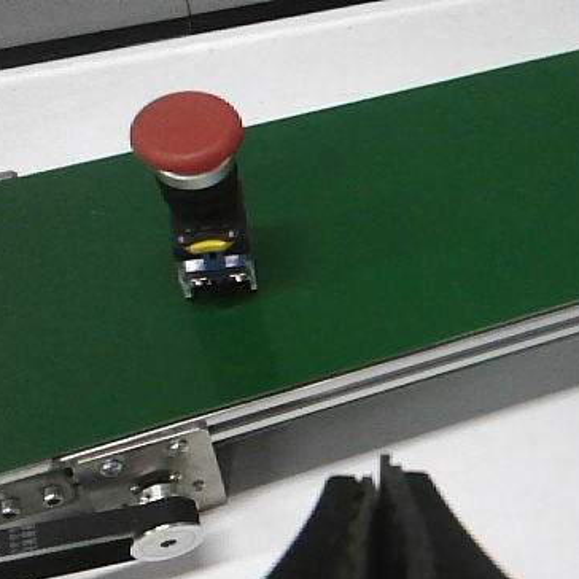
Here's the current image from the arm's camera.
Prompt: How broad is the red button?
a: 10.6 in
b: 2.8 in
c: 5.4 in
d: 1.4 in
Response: d: 1.4 in

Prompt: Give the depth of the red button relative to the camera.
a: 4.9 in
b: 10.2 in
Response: b: 10.2 in

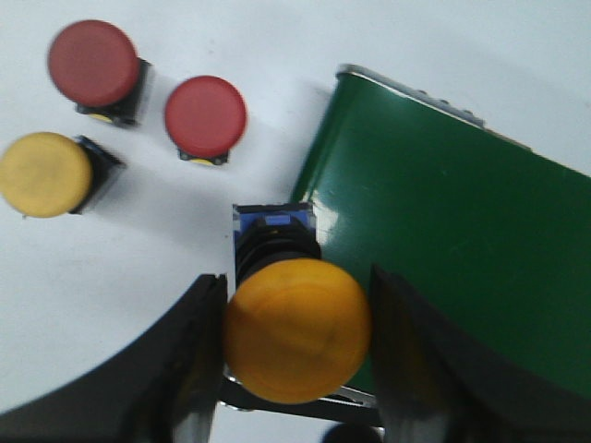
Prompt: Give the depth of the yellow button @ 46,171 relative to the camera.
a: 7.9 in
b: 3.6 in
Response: a: 7.9 in

